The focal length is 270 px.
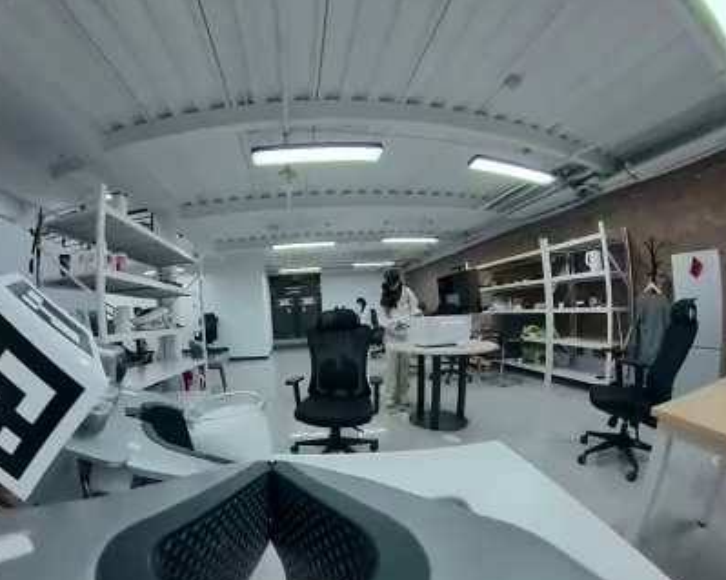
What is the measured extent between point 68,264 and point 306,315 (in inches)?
134.55

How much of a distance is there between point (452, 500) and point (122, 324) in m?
2.279

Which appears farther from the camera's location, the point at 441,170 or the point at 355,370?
the point at 441,170

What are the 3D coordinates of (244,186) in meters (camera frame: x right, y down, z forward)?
(-1.338, -1.291, 3.051)

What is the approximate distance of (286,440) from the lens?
181.7 cm

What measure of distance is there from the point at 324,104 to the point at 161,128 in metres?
1.232

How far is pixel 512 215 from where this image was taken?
4284mm

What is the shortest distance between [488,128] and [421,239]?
2.600 m

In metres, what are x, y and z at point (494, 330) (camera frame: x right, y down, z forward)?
(2.114, 0.579, 4.434)

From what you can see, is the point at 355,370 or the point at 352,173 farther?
the point at 352,173

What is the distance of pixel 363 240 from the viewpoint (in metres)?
4.473

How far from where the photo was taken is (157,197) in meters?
2.448

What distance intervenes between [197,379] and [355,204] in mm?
3095

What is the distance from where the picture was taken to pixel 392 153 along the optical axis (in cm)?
288.4

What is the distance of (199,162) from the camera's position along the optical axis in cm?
235.3

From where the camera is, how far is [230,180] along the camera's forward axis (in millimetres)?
2842

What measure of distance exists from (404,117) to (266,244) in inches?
108.83

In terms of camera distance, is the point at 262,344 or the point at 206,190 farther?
the point at 262,344

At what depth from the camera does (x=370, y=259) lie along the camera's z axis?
4546mm

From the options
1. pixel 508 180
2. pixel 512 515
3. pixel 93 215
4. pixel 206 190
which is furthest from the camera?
pixel 508 180

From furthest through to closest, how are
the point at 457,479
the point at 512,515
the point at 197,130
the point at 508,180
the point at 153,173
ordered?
the point at 508,180
the point at 153,173
the point at 197,130
the point at 457,479
the point at 512,515

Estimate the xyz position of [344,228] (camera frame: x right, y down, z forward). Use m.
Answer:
(-0.263, -0.966, 4.365)

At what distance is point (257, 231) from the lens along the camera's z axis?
3.949 metres
